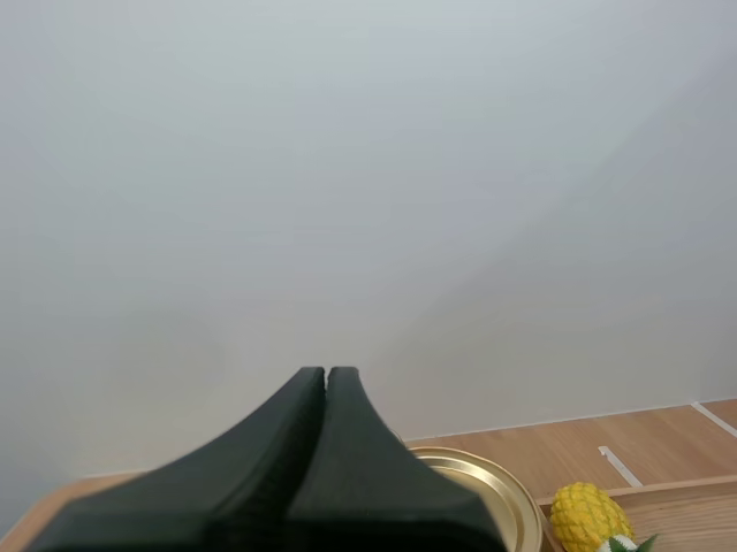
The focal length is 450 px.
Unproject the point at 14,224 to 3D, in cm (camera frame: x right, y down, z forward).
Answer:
(-37.4, -5.2, 45.7)

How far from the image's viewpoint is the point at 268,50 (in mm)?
431

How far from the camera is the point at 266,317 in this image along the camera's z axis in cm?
51.1

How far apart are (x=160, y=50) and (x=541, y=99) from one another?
0.385 meters

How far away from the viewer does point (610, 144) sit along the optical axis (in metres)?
0.491

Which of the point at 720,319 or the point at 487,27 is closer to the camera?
the point at 487,27

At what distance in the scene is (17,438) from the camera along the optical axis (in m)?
0.524

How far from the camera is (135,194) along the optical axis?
1.509ft

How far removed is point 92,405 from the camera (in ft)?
1.711

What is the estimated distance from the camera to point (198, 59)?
42.8 centimetres

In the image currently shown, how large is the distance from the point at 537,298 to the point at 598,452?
0.193 metres

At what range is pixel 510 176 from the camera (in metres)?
0.491

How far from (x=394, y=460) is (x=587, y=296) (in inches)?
21.03

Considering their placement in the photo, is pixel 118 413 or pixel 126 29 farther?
pixel 118 413

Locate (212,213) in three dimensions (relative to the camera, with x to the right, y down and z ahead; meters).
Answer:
(-0.173, -0.065, 0.472)

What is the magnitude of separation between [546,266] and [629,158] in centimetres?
15.0

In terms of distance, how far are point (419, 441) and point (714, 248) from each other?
1.417ft

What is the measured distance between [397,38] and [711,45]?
337mm

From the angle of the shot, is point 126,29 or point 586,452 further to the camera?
point 586,452

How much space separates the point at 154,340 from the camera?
1.663ft

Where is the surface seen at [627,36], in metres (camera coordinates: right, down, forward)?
(0.260, -0.249, 0.461)
